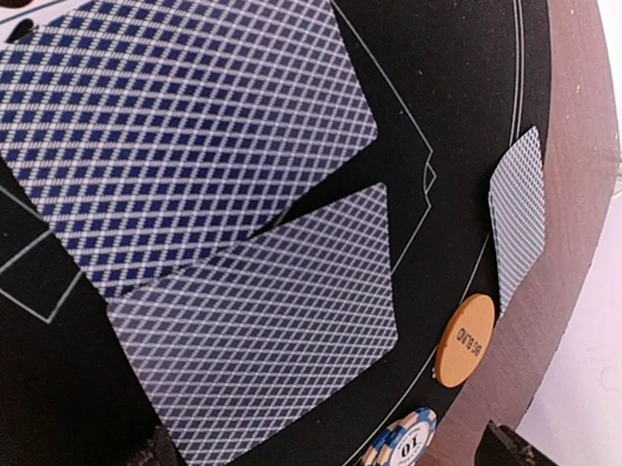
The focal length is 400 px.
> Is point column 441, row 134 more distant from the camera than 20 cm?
No
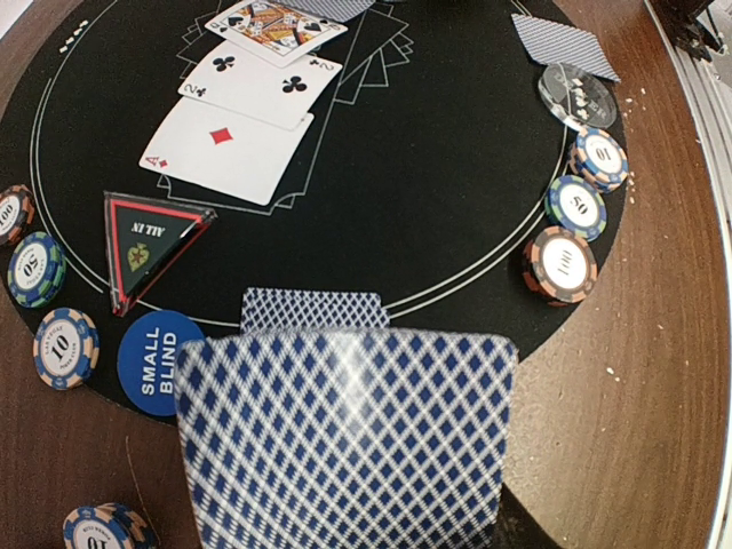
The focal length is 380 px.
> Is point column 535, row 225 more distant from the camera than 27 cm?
No
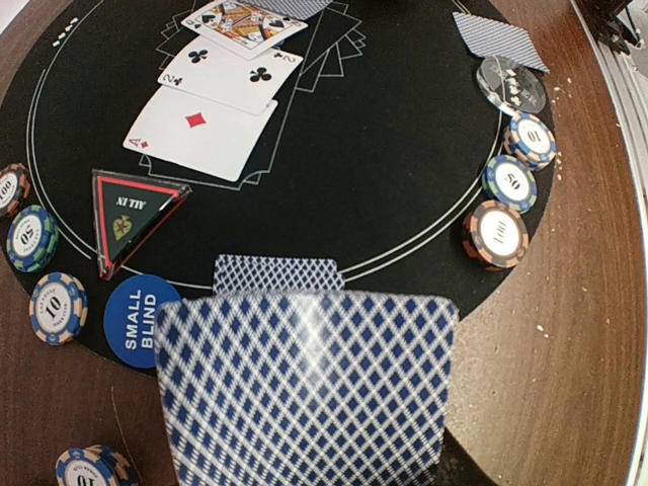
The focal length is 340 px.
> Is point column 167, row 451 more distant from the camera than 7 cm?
Yes
